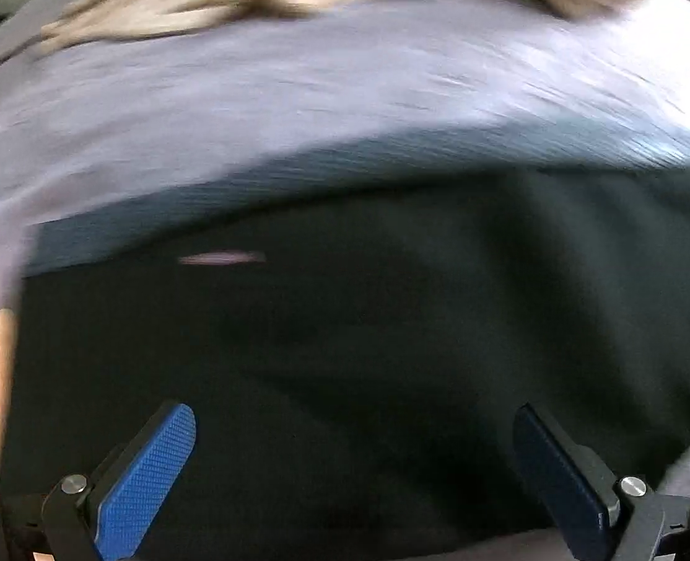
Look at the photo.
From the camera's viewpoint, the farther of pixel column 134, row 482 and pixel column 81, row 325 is pixel column 81, row 325.
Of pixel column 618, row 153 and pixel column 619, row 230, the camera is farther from pixel column 618, row 153.
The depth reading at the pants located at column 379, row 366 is 13.7 cm.
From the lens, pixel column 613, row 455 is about 10.7 cm away.
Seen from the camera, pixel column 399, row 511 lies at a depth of 11.1 cm.
